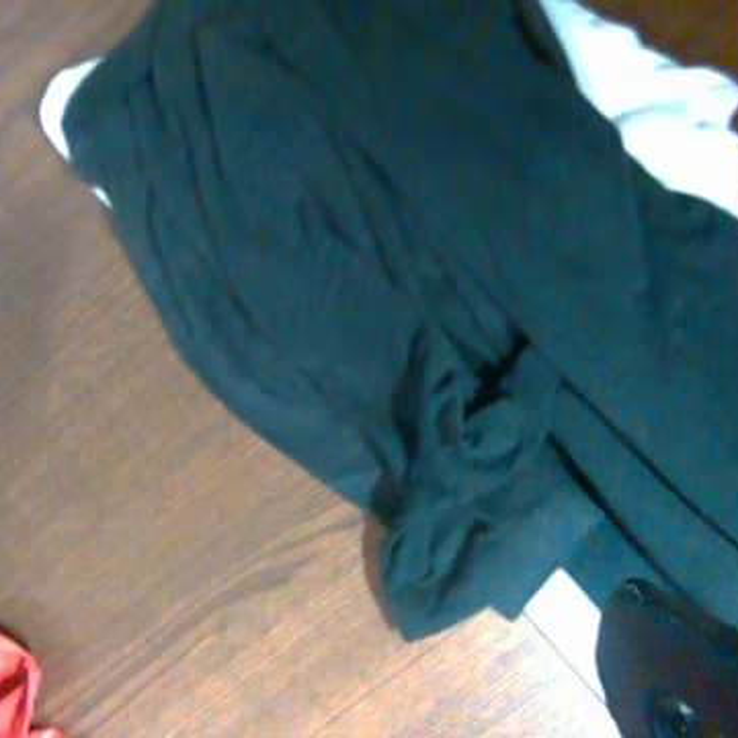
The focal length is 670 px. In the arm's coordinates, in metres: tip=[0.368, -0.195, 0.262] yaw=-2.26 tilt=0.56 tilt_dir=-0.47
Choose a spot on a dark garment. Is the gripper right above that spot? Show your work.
Dark garment: pixel (564, 372)
Going straight down, the gripper lands at: (358, 489)
Offset right in the image: about 0.105 m
Offset up in the image: about 0.061 m
Image right, in the arm's axes = (cos(yaw), sin(yaw)) = (cos(-2.26), sin(-2.26)) = (-0.636, -0.772)
Image up, in the arm's axes = (-sin(yaw), cos(yaw)) = (0.772, -0.636)
Move = offset right * image right + offset up * image up = 0.105 * (-0.636, -0.772) + 0.061 * (0.772, -0.636) = (-0.020, -0.120) m
Goal = tip + move = (0.368, -0.195) + (-0.020, -0.120) = (0.348, -0.315) m
Distance to move = sqrt((-0.020)^2 + (-0.120)^2) = 0.122 m
Lined up (within 0.02 m)? 0.122 >= 0.02, so no
